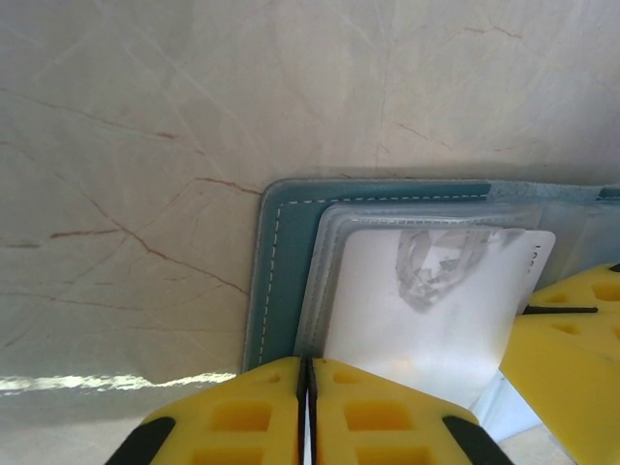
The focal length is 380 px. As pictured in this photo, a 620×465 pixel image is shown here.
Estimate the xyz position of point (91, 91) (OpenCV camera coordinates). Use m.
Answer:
(-0.029, -0.019, 0.051)

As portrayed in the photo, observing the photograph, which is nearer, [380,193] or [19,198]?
[19,198]

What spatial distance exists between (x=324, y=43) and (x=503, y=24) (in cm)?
4.1

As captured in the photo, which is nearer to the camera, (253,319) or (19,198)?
(19,198)

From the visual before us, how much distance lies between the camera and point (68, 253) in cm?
6.0

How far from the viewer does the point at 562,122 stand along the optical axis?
0.101m

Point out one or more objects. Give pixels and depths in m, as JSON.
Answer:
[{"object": "card holder", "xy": [279, 252], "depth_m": 0.077}, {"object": "worktop", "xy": [145, 116], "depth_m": 0.056}]

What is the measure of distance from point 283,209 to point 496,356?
0.078m

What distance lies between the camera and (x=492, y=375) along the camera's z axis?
4.40 inches

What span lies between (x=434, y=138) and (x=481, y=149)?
0.055ft

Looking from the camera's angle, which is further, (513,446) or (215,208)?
(513,446)

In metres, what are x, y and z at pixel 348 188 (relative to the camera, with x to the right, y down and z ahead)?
(0.009, -0.009, 0.077)

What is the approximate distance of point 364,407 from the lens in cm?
6.9

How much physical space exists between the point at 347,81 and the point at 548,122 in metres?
0.064

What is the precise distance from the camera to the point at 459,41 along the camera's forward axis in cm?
7.4

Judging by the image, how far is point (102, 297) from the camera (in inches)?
2.62

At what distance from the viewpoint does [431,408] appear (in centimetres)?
6.5

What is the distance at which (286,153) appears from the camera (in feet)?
0.226
